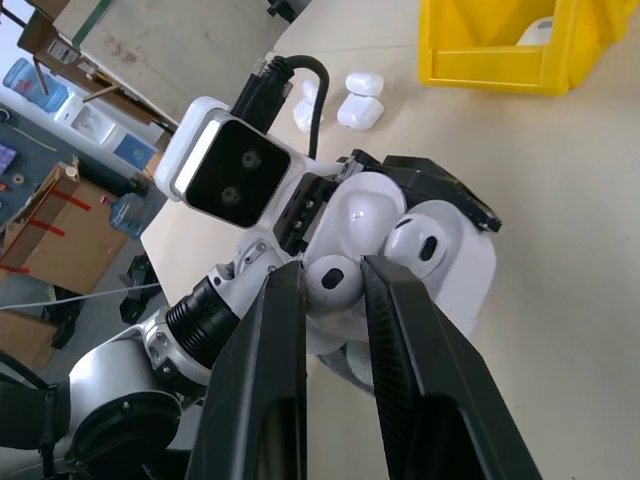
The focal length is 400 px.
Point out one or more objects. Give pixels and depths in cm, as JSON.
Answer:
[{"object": "open glossy white case", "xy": [430, 251], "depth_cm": 11.3}, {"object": "tiny white earbud", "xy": [332, 275], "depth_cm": 10.0}]

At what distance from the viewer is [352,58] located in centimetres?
49.5

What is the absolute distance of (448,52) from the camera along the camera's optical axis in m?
0.302

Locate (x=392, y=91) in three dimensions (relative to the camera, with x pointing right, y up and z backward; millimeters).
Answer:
(79, 152, -403)

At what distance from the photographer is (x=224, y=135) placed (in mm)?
157

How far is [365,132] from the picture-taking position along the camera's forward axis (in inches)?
15.75

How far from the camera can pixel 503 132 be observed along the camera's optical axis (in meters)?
0.284

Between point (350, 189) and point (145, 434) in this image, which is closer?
point (350, 189)

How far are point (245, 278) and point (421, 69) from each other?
22.5cm

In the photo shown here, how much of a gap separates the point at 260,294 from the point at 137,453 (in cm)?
22.7

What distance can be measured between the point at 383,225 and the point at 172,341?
193 millimetres

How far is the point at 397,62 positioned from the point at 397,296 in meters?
0.409

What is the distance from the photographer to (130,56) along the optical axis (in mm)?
1008

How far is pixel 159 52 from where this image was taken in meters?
1.040

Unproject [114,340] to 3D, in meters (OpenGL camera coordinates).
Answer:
(-0.137, -0.069, -0.269)

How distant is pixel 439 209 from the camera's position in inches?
4.86

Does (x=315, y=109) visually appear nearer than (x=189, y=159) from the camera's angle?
No
